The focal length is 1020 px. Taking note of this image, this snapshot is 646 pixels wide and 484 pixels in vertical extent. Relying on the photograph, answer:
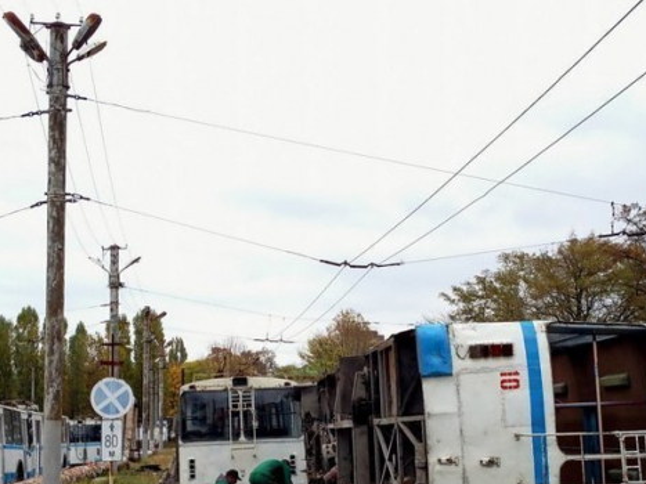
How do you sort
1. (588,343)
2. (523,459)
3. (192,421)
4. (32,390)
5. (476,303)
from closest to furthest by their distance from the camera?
(523,459)
(588,343)
(192,421)
(476,303)
(32,390)

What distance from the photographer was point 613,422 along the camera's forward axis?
10183 millimetres

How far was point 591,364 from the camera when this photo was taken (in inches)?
417

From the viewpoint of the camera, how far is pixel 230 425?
19713 millimetres

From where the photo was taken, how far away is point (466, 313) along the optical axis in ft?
171

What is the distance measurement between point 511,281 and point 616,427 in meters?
40.5

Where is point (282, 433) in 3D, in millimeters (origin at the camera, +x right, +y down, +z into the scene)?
(-783, 3746, 19889)

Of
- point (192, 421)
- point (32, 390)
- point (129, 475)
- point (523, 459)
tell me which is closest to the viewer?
point (523, 459)

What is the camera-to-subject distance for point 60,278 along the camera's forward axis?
1737 centimetres

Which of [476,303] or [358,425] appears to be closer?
[358,425]

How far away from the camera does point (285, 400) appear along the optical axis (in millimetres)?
19979

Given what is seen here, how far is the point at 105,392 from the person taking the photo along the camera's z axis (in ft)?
53.9

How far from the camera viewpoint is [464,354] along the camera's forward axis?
8.78 metres

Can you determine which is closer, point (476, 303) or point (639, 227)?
point (639, 227)

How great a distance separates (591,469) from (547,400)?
6.87 ft

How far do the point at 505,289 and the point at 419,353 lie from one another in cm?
4226

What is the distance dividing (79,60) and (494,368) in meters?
12.0

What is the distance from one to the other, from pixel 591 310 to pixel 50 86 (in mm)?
34338

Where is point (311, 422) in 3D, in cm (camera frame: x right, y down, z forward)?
(-18, 298, 1677)

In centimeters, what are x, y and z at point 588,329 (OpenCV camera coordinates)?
(238, 79, 910)

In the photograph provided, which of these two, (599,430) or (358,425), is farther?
(358,425)

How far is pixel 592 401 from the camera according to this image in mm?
10212

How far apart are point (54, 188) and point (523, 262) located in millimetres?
35829
